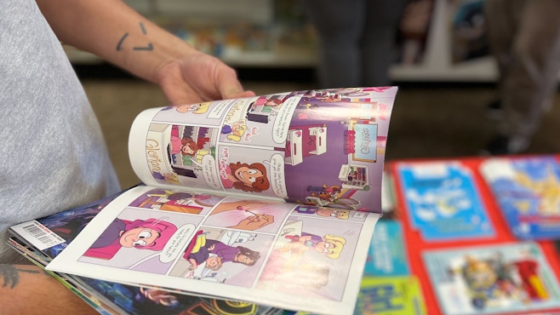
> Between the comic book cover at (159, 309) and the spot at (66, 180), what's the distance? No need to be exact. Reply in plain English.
Around 18 cm.
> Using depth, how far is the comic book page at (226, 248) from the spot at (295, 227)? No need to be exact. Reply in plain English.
Around 7 cm, point to point.
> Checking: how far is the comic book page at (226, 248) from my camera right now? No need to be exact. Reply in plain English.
It's 61 cm away.
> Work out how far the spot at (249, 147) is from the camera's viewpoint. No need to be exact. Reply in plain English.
About 63 cm.
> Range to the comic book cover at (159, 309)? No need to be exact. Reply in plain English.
That's 56 cm.
